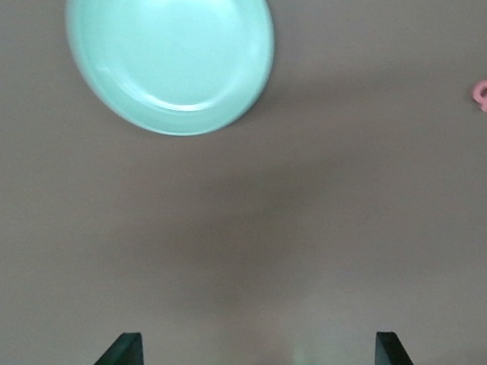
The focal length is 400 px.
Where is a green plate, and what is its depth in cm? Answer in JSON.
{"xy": [170, 27], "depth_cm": 40.9}
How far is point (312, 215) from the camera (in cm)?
51.5
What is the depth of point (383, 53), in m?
0.432
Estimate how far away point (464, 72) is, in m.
0.444
